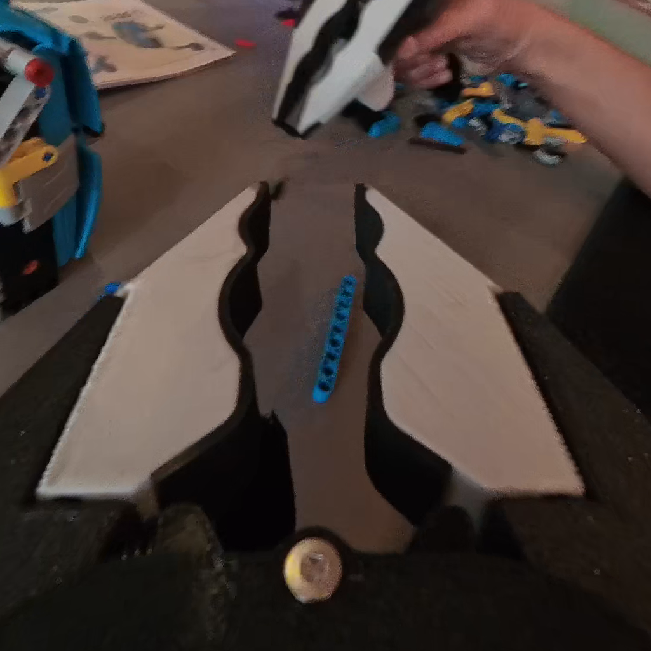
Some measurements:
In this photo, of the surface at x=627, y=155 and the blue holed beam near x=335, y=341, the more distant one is the surface at x=627, y=155.
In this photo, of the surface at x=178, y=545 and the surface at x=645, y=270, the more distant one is the surface at x=645, y=270.
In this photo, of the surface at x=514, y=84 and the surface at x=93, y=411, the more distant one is the surface at x=514, y=84.
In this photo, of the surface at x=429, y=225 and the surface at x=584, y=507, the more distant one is the surface at x=429, y=225.
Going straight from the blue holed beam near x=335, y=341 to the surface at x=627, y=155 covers 11.3 inches.
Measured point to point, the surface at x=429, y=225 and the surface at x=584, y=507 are 10.8 inches apart.
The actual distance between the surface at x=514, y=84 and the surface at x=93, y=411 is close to 21.4 inches.
